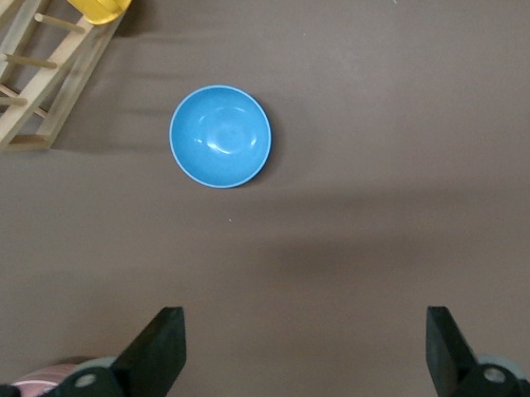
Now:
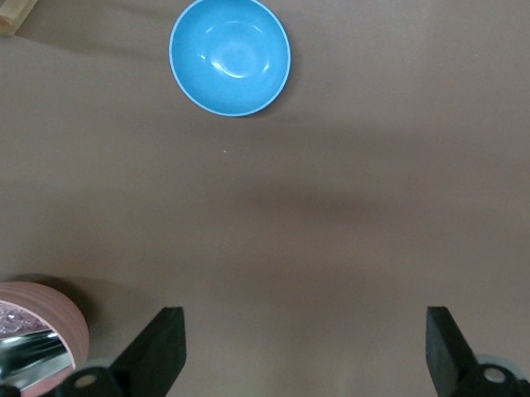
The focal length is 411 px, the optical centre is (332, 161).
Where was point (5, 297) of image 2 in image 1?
[49, 378]
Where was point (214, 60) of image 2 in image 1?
[210, 142]
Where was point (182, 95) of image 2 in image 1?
[187, 176]
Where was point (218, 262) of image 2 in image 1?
[236, 324]
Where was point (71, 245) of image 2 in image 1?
[106, 324]
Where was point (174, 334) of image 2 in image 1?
on the gripper
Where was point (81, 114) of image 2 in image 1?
[106, 205]
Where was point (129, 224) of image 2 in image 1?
[154, 298]
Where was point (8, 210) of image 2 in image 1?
[52, 299]
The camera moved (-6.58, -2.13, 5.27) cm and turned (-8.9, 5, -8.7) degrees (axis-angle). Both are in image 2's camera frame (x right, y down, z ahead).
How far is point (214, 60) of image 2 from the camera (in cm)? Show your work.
Match in image 1: (210, 142)
Lens distortion: small
Without the rotation = (210, 142) rotated by (8.9, -5, 8.7) degrees = (176, 53)
Parallax in x = 176 - 214 = -38 px
Pixels from centre = 176 - 332 = -156 px
Depth = (focal length · move right - pixels from centre · move ahead) / parallax = (411 · (-6.58) - (-156) · 5.27) / (-38) = (-2704.38 - (-822.12)) / (-38) = -1882.26 / (-38) = 49.5 cm
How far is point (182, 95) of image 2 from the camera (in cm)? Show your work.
Match in image 1: (187, 176)
Lens distortion: small
Without the rotation = (187, 176) rotated by (8.9, -5, 8.7) degrees = (148, 85)
Parallax in x = 148 - 182 = -34 px
Pixels from centre = 148 - 332 = -184 px
Depth = (focal length · move right - pixels from centre · move ahead) / parallax = (411 · (-6.58) - (-184) · 5.27) / (-34) = (-2704.38 - (-969.68)) / (-34) = -1734.7 / (-34) = 51.0 cm
